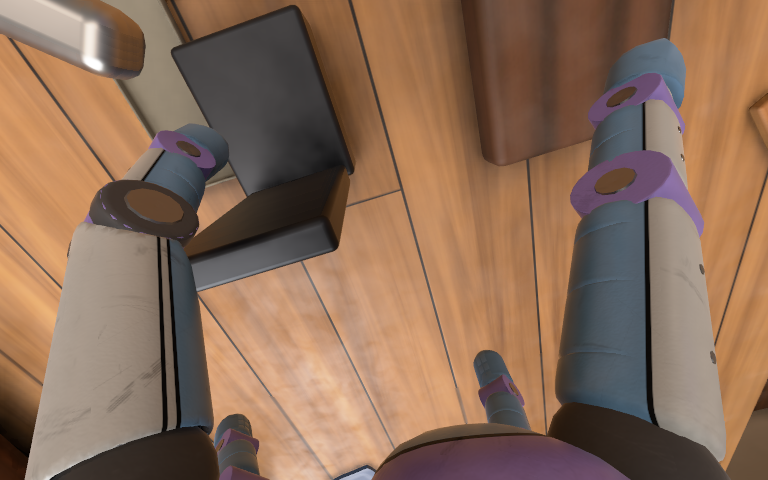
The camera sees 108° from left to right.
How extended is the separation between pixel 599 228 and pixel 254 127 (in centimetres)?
18.8

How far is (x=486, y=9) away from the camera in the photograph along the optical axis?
0.543ft

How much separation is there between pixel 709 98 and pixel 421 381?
0.384 meters

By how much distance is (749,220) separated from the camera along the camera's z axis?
0.281m

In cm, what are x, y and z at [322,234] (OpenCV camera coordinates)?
(-2.2, -0.2, 10.0)

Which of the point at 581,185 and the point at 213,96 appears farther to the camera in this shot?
the point at 213,96

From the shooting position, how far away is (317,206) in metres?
0.111

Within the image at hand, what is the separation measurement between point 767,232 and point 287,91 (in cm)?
47.6

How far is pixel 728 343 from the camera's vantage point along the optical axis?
14.05 inches

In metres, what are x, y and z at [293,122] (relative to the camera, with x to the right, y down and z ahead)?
(-0.058, -0.075, 0.179)

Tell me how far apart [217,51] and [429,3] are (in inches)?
5.51

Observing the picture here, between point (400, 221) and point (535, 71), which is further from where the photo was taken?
point (400, 221)

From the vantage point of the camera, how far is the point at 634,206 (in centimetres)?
6.3

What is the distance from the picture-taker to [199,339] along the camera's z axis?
6.1 cm

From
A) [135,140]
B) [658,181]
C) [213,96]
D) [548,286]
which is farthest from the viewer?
[548,286]

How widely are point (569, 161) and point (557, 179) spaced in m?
0.017

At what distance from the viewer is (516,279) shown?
11.51 inches

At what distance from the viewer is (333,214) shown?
10.9cm

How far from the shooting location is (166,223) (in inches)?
2.84

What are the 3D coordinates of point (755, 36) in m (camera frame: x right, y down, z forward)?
(0.281, -0.154, 0.211)

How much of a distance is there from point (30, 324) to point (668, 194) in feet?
1.556

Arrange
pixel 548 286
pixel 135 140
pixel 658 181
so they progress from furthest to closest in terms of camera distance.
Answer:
pixel 548 286
pixel 135 140
pixel 658 181
